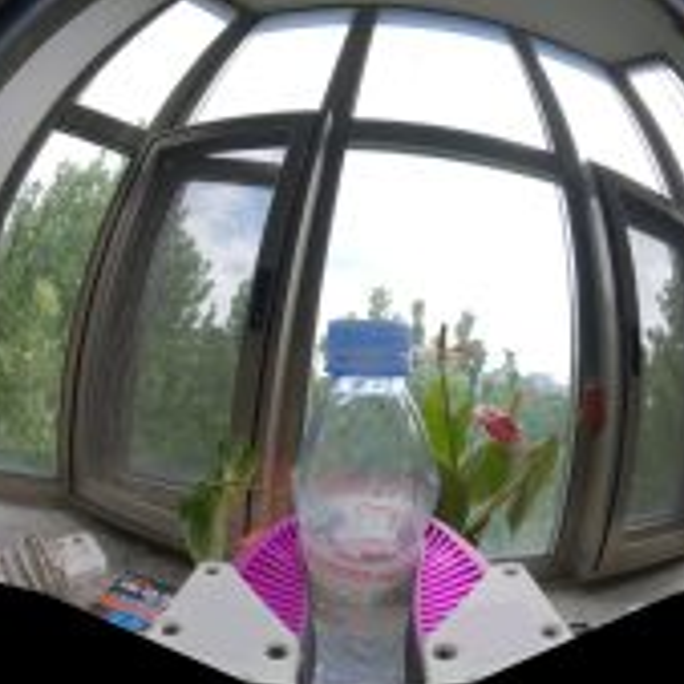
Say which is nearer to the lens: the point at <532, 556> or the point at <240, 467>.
the point at <240, 467>

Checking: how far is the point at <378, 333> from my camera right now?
10.8 cm

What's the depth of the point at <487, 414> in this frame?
35.2 cm

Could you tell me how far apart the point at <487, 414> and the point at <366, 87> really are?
112.4 cm

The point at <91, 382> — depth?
73.7 cm

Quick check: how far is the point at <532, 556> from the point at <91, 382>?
117.7 cm

